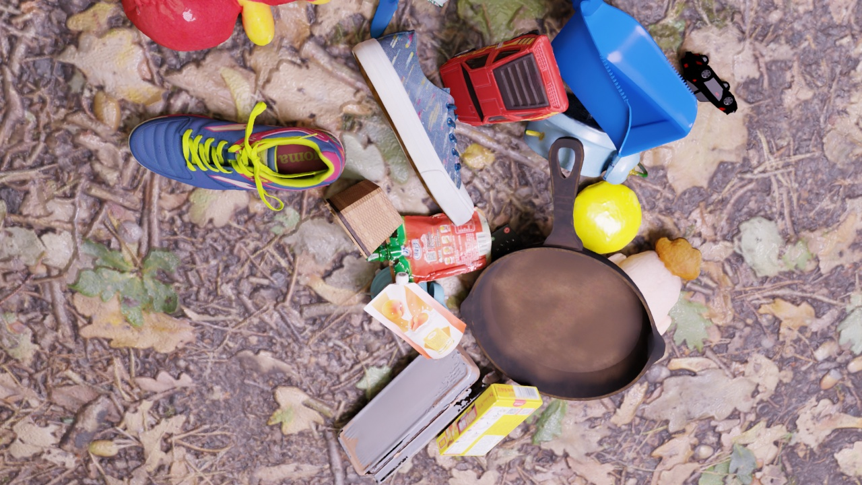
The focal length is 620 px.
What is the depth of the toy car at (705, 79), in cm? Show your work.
Edge pixels: (684, 51), (732, 112)
Physical span across the view ≈ 9.2 cm
Span in pixels = √((732 - 684)² + (112 - 51)²) = 78 px
Distance = focal length × physical span / span in pixels = 620 × 9.2 / 78 = 73.1 cm
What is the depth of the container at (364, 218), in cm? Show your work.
Edge pixels: (342, 189), (384, 242)
Physical span across the view ≈ 7.8 cm
Span in pixels = √((384 - 342)² + (242 - 189)²) = 68 px
Distance = focal length × physical span / span in pixels = 620 × 7.8 / 68 = 71.1 cm
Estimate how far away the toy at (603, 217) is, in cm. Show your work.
Edge pixels: (604, 180), (604, 254)
Physical span across the view ≈ 9.2 cm
Span in pixels = 254 - 180 = 74 px
Distance = focal length × physical span / span in pixels = 620 × 9.2 / 74 = 77.1 cm
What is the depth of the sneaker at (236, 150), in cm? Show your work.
Edge pixels: (148, 120), (339, 177)
Physical span across the view ≈ 22.2 cm
Span in pixels = √((339 - 148)² + (177 - 120)²) = 199 px
Distance = focal length × physical span / span in pixels = 620 × 22.2 / 199 = 69.2 cm
